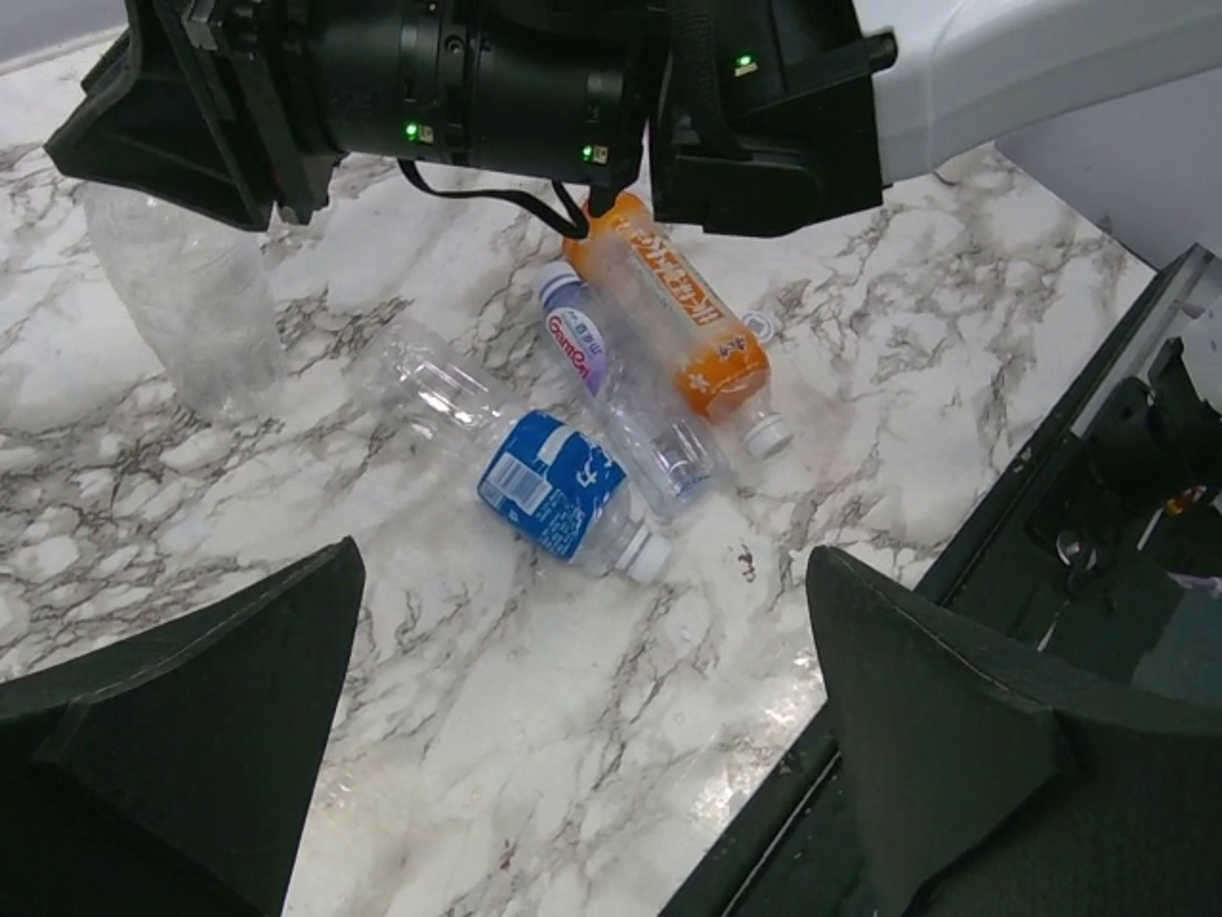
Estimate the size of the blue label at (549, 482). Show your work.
Actual size ≈ 6.5 cm
Edge pixels: (501, 449), (598, 515)
Size in the image = √((598 − 501)² + (515 − 449)²) = 117 px
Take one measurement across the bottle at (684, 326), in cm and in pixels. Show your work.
Actual size ≈ 20.2 cm
Edge pixels: (593, 218), (785, 446)
Size in the image = √((785 − 593)² + (446 − 218)²) = 298 px
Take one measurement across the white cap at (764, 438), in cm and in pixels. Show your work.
Actual size ≈ 2.9 cm
Edge pixels: (747, 450), (785, 425)
Size in the image = √((785 − 747)² + (450 − 425)²) = 45 px
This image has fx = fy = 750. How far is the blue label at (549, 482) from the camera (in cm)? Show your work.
Distance = focal length × actual size ÷ size in the image = 750 × 6.5 ÷ 117 = 41.7 cm
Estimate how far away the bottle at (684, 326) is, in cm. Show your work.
Distance = focal length × actual size ÷ size in the image = 750 × 20.2 ÷ 298 = 50.8 cm
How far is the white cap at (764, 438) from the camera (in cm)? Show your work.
Distance = focal length × actual size ÷ size in the image = 750 × 2.9 ÷ 45 = 48.3 cm
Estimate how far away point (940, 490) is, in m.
0.534
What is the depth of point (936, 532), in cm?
51.9
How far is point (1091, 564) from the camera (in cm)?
52.4
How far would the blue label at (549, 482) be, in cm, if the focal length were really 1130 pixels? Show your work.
Distance = focal length × actual size ÷ size in the image = 1130 × 6.5 ÷ 117 = 62.8 cm
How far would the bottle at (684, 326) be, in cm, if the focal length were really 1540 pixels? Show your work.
Distance = focal length × actual size ÷ size in the image = 1540 × 20.2 ÷ 298 = 104.4 cm
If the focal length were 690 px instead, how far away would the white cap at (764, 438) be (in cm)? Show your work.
Distance = focal length × actual size ÷ size in the image = 690 × 2.9 ÷ 45 = 44.5 cm
